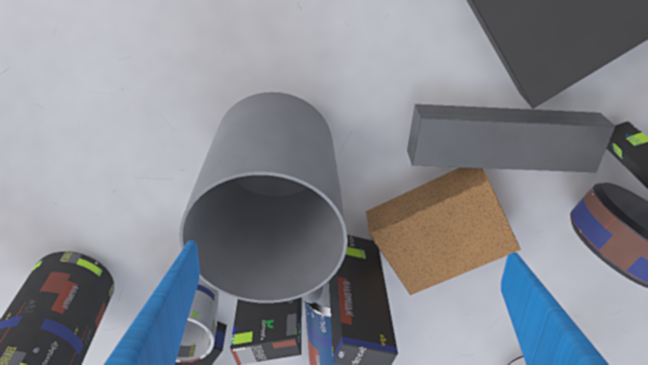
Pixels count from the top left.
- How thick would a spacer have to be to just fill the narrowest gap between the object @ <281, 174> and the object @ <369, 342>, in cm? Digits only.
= 1.2
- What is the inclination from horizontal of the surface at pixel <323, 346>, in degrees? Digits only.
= 29
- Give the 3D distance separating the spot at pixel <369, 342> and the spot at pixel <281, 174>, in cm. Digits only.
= 13.8
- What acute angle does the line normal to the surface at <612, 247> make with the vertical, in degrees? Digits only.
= 52
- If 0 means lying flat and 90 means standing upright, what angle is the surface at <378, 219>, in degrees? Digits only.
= 90
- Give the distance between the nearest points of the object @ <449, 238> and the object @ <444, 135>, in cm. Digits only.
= 0.5
